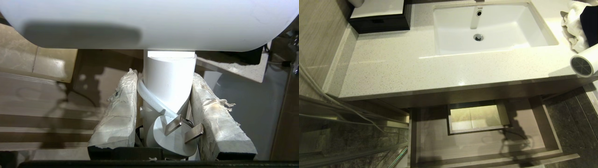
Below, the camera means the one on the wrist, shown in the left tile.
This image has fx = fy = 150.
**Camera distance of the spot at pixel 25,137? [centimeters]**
48.9

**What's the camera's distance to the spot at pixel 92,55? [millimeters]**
674

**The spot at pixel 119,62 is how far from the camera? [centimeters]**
73.8

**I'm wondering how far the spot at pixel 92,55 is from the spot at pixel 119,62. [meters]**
0.129

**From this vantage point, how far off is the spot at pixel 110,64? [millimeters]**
720

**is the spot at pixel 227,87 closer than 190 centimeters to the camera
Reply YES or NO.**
YES.

